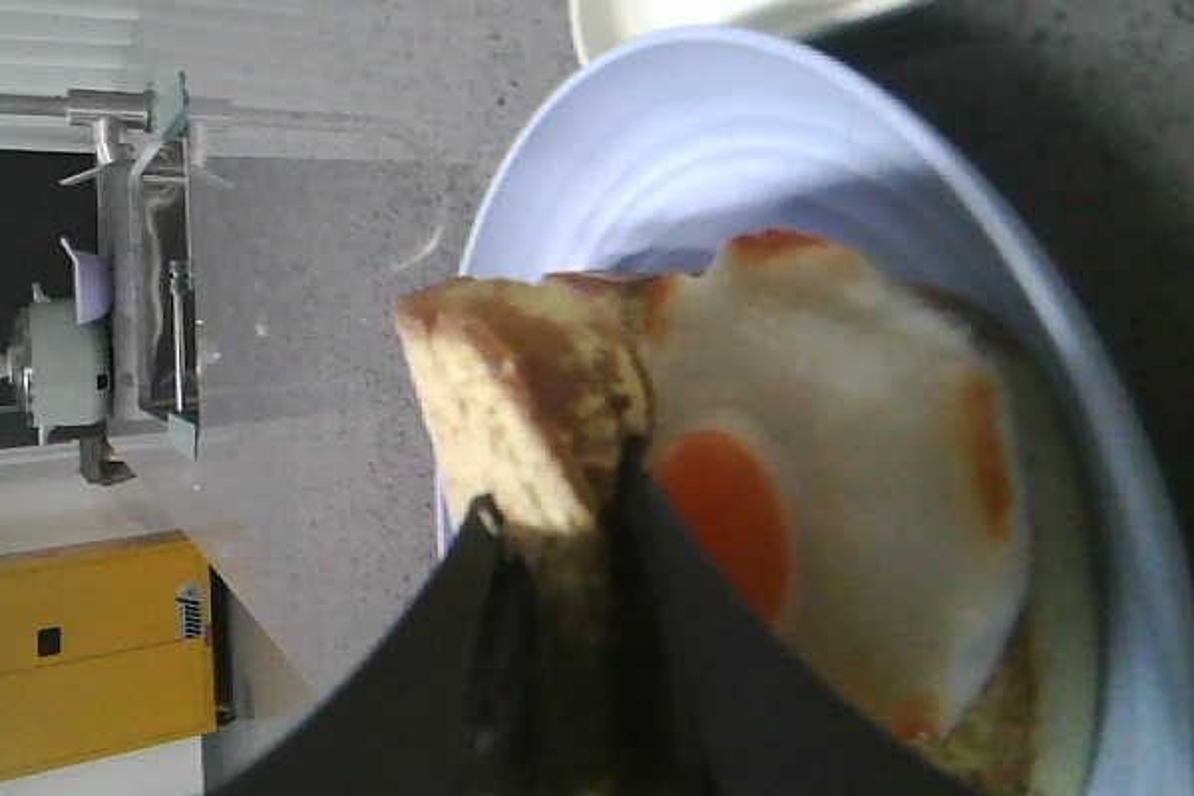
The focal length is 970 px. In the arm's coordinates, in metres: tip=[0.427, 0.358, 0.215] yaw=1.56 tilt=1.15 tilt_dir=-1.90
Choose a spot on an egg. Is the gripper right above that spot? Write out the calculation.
Egg: at (836, 498)
Going straight down, the gripper lands at: (967, 487)
Gap right in the image ≈ 0.016 m (as if seen from straight overhead; perspective puts the point's pixel left of the landing spot)
Gap up in the image ≈ 0.007 m
Image right, in the arm's axes = (cos(yaw), sin(yaw)) = (cos(1.56), sin(1.56)) = (0.011, 1.000)
Image up, in the arm's axes = (-sin(yaw), cos(yaw)) = (-1.000, 0.011)
Move = gap right × image right + gap up × image up = 0.016 × (0.011, 1.000) + 0.007 × (-1.000, 0.011) = (-0.007, 0.016) m
Goal = tip + move = (0.427, 0.358) + (-0.007, 0.016) = (0.420, 0.374) m
Distance to move = √((-0.007)² + 0.016²) = 0.017 m
Lined up (within 0.02 m)? 0.017 < 0.02, so yes
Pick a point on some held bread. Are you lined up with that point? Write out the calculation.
Held bread: at (520, 410)
Going straight down, the gripper lands at: (967, 487)
Gap right in the image ≈ 0.017 m (as if seen from straight overhead; perspective puts the point's pixel left of the landing spot)
Gap up in the image ≈ 0.022 m
Image right, in the arm's axes = (cos(yaw), sin(yaw)) = (cos(1.56), sin(1.56)) = (0.011, 1.000)
Image up, in the arm's axes = (-sin(yaw), cos(yaw)) = (-1.000, 0.011)
Move = gap right × image right + gap up × image up = 0.017 × (0.011, 1.000) + 0.022 × (-1.000, 0.011) = (-0.022, 0.017) m
Goal = tip + move = (0.427, 0.358) + (-0.022, 0.017) = (0.405, 0.375) m
Distance to move = √((-0.022)² + 0.017²) = 0.028 m
Lined up (within 0.02 m)? 0.028 ≥ 0.02, so no
